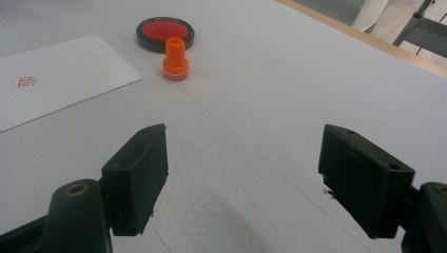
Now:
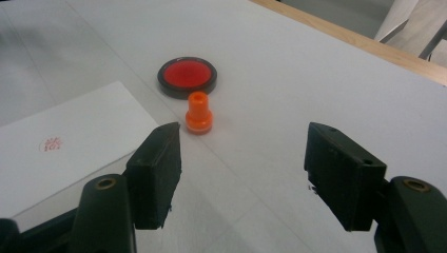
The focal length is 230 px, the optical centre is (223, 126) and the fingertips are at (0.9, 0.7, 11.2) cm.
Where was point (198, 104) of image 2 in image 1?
[175, 47]
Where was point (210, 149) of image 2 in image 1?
[186, 92]
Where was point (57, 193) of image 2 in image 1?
[32, 121]
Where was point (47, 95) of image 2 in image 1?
[20, 41]
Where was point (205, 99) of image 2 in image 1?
[181, 44]
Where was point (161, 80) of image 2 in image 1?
[140, 34]
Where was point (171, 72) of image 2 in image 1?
[149, 28]
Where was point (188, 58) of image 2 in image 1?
[167, 18]
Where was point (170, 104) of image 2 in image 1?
[148, 56]
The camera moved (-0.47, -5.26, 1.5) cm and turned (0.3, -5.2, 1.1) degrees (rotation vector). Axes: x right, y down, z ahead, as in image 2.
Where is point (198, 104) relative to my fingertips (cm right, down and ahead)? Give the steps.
Match in image 1: (175, 47)
Lens distortion: small
With the camera's turn undone = (175, 47) rotated by (-0.3, 5.2, -1.1) degrees = (195, 50)
Disparity in y = 50 - 104 = -54 px
Pixels from centre = 50 - 126 = -76 px
Depth = (focal length · move down - pixels from centre · move ahead) / disparity = (230 · (-5.26) - (-76) · 1.5) / (-54) = (-1209.8 - (-114)) / (-54) = -1095.8 / (-54) = 20.3 cm
Right of the camera = (x - centre x) · depth / focal length = (198 - 223) · 20.3 / 230 = -2.2 cm
Down from the camera = (y - centre y) · depth / focal length = (104 - 126) · 20.3 / 230 = -1.9 cm
From the fingertips = (right, down, depth) - fingertips = (-2.2, -1.9, 20.3) - (0.9, 0.7, 11.2) = (-3.1, -2.6, 9.1) cm
Would closing now pinch that exact spot? no
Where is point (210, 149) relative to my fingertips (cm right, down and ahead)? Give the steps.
Match in image 1: (186, 92)
Lens distortion: small
With the camera's turn undone = (186, 92) rotated by (-0.3, 5.2, -1.1) degrees = (207, 94)
Disparity in y = 94 - 149 = -55 px
Pixels from centre = 94 - 126 = -32 px
Depth = (focal length · move down - pixels from centre · move ahead) / disparity = (230 · (-5.26) - (-32) · 1.5) / (-55) = (-1209.8 - (-48)) / (-55) = -1161.8 / (-55) = 21.1 cm
Right of the camera = (x - centre x) · depth / focal length = (210 - 223) · 21.1 / 230 = -1.2 cm
Down from the camera = (y - centre y) · depth / focal length = (149 - 126) · 21.1 / 230 = 2.1 cm
From the fingertips = (right, down, depth) - fingertips = (-1.2, 2.1, 21.1) - (0.9, 0.7, 11.2) = (-2.1, 1.4, 9.9) cm
Would closing now pinch that exact spot? no
